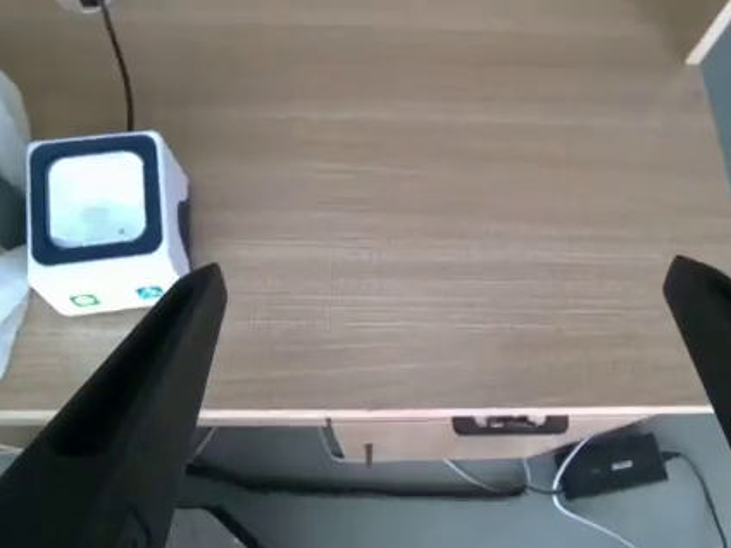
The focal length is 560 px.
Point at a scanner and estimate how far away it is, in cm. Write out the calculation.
Position in the image: (104, 219)
Opposite edges: (103, 134), (111, 310)
Size in the image = √((111 − 103)² + (310 − 134)²) = 176 px
Real size ≈ 12.5 cm
Distance from the camera = focal length × real size ÷ size in the image = 560 × 12.5 ÷ 176 = 39.8 cm
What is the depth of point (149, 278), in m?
0.388
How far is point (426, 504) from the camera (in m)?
1.076
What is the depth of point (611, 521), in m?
1.098
